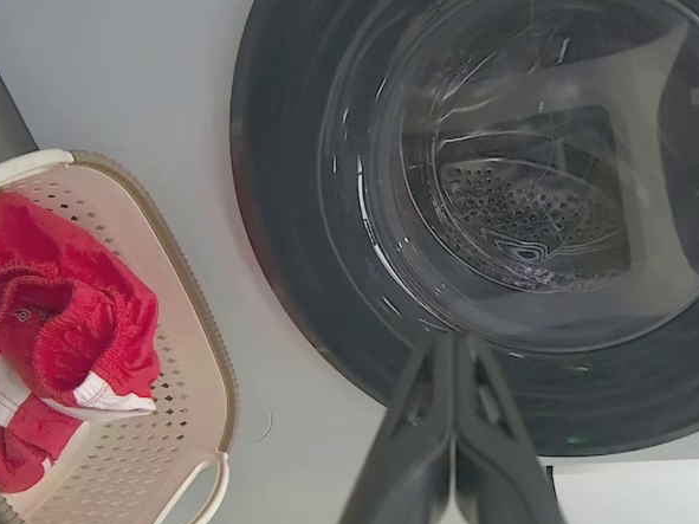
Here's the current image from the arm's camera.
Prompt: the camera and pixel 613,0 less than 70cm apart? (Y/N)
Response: Y

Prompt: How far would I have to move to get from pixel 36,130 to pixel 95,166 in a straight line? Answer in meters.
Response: 0.088m

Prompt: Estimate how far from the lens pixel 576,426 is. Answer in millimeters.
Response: 452mm

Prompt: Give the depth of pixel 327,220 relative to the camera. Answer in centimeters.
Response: 45.4cm

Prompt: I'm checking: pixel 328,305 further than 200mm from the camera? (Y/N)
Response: Y

